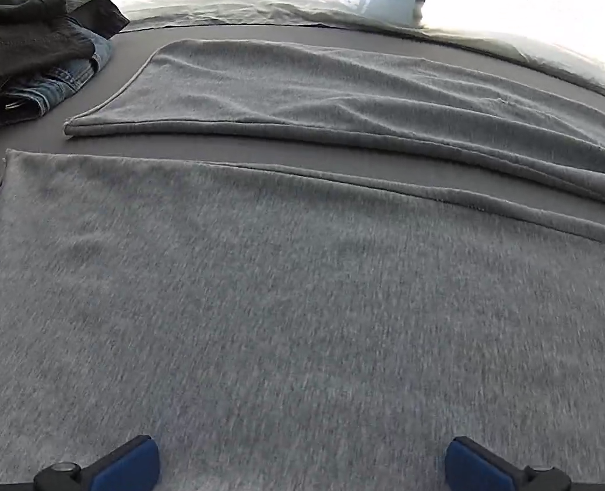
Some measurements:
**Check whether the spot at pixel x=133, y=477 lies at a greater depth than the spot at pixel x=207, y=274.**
Nope.

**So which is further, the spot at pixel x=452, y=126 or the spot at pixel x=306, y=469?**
The spot at pixel x=452, y=126.

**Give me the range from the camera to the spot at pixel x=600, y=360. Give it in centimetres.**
~17.4cm.

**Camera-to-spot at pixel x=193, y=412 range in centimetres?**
~15.6cm.

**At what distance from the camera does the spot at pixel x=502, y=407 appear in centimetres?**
~15.8cm.

